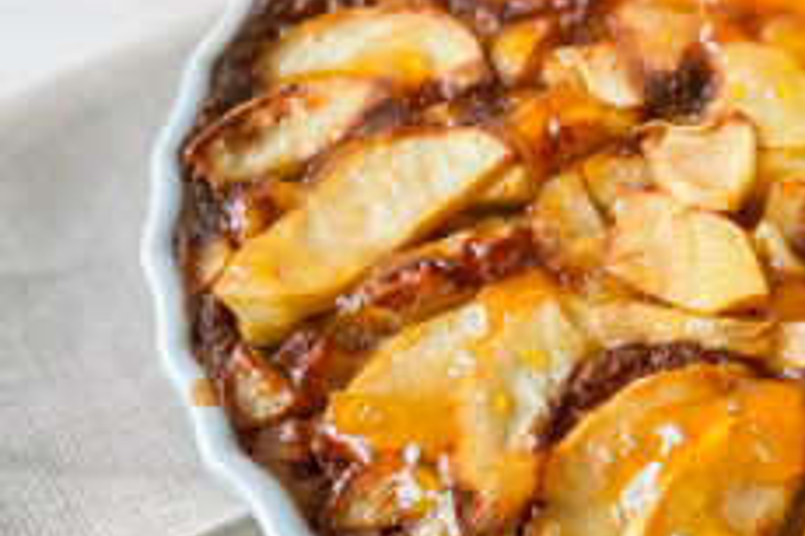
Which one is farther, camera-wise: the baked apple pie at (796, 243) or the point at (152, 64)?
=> point at (152, 64)
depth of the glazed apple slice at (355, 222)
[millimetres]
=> 631
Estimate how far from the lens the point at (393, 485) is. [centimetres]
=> 60.0
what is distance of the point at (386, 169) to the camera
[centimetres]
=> 63.7
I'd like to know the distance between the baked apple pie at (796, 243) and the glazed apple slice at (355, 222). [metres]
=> 0.089
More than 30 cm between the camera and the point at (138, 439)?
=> Yep.
